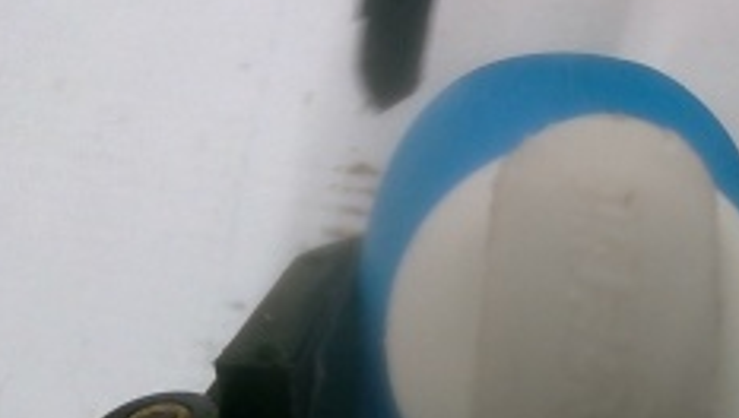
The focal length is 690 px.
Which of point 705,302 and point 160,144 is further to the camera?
point 160,144

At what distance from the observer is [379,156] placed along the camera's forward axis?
14.18 inches

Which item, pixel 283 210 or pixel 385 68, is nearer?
pixel 385 68

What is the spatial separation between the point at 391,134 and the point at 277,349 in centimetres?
29.3

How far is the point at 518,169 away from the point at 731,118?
0.305m

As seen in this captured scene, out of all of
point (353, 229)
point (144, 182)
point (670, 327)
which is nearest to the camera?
point (670, 327)

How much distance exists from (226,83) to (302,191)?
7.2 cm

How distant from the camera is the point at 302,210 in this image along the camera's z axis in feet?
1.204

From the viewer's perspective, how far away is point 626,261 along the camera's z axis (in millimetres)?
60

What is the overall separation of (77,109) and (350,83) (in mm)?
151

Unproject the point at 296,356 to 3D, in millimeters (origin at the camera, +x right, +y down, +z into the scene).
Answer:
(-7, 15, 72)

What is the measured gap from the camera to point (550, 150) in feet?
0.208

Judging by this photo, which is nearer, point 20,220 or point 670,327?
point 670,327

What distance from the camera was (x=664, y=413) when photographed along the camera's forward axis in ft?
0.199

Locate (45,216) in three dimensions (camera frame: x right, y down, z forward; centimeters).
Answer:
(-17.1, 0.6, 40.3)

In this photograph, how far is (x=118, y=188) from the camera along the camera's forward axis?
39.5cm

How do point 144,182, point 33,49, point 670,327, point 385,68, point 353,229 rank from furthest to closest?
point 33,49 > point 144,182 > point 353,229 > point 385,68 > point 670,327

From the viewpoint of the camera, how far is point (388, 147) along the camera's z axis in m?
0.359

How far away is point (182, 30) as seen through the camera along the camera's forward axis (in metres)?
0.397

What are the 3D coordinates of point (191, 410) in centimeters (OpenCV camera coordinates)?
(-1.8, 2.1, 7.4)

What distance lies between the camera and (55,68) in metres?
0.413

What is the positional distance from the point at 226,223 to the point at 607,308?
1.083 feet

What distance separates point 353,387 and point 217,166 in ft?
1.005
